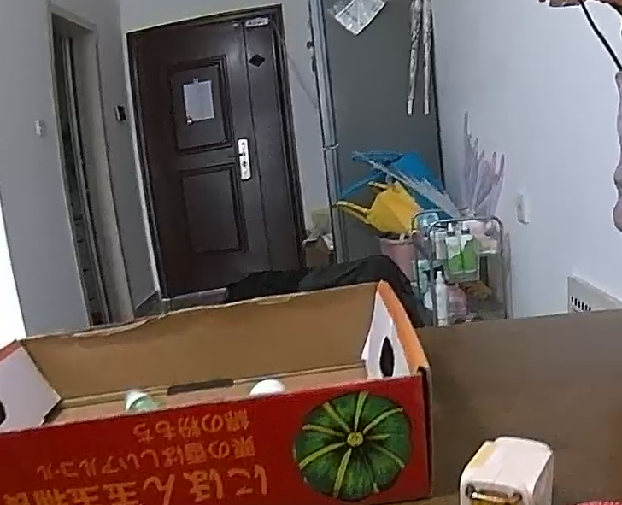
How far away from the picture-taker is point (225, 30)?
466.0cm

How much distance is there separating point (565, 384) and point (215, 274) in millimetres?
4582

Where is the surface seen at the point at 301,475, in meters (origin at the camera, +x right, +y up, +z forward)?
(-0.006, -0.111, 0.305)

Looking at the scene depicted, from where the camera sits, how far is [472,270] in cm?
195.7

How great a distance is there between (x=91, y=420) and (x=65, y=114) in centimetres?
381.1

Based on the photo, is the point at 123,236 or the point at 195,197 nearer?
the point at 123,236

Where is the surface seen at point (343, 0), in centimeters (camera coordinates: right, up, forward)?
(12.1, 124.7, 294.9)

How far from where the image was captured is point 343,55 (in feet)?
9.830

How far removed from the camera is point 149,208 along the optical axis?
15.901ft

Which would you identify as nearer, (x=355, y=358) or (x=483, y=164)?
(x=355, y=358)

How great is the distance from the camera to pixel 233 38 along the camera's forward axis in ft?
15.334

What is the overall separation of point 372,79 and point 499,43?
115.6 centimetres

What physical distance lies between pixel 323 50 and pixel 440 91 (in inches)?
23.14

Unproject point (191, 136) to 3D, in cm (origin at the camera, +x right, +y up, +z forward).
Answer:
(-91.3, 91.3, 478.8)

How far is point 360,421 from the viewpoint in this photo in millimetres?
300

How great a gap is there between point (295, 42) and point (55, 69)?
5.982 feet

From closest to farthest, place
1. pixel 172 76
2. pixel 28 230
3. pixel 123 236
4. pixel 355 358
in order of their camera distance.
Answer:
pixel 355 358, pixel 28 230, pixel 123 236, pixel 172 76

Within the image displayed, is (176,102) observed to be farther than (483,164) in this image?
Yes

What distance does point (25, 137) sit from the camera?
9.713 ft

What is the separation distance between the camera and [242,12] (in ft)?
15.227

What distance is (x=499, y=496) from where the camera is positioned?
24.2 centimetres

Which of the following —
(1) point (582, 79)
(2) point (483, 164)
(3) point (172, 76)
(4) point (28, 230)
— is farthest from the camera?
(3) point (172, 76)

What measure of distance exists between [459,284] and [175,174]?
10.688 ft
